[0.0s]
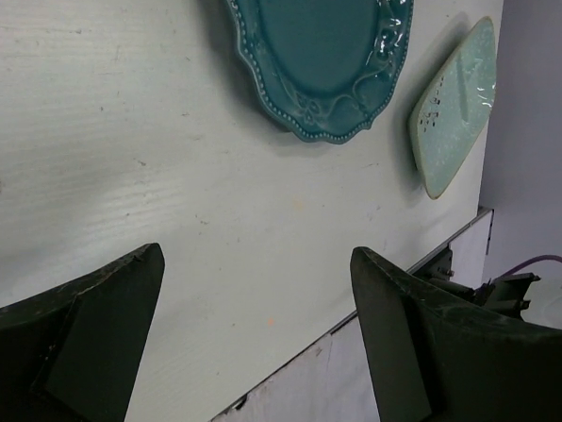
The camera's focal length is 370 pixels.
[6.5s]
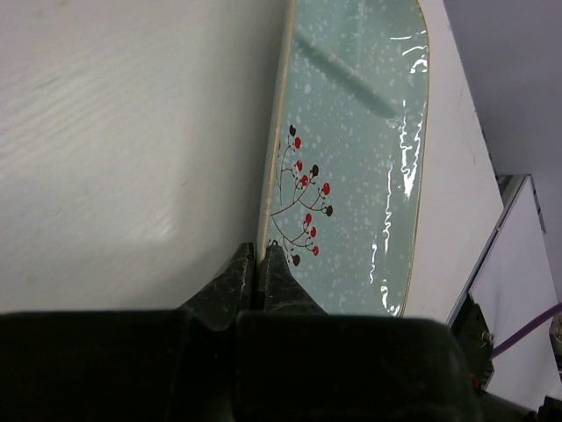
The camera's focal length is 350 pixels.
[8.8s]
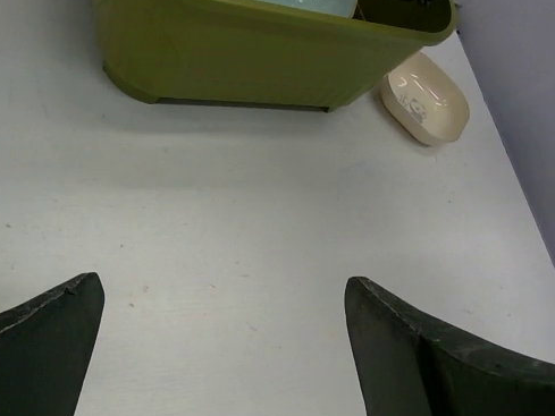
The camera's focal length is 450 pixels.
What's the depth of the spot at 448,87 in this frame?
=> 73.3 centimetres
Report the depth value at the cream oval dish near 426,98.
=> 73.1 centimetres
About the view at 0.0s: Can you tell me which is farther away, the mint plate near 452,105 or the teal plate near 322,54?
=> The mint plate
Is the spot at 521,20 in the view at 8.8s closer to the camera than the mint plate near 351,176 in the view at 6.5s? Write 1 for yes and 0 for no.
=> 0
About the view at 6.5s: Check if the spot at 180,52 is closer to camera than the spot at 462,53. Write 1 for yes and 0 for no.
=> 1
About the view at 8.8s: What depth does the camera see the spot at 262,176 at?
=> 50.8 centimetres
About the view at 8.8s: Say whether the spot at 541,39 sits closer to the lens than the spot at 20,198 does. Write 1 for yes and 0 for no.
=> 0
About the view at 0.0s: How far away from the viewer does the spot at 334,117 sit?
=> 28.0 centimetres
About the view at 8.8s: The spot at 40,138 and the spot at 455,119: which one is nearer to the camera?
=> The spot at 40,138
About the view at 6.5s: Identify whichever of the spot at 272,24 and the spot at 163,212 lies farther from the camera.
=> The spot at 272,24
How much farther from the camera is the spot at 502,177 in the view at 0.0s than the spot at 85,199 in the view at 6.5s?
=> 53.9 centimetres
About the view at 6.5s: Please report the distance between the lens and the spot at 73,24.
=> 12.2 centimetres
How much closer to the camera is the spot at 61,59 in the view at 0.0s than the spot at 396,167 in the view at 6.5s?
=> 6.1 centimetres
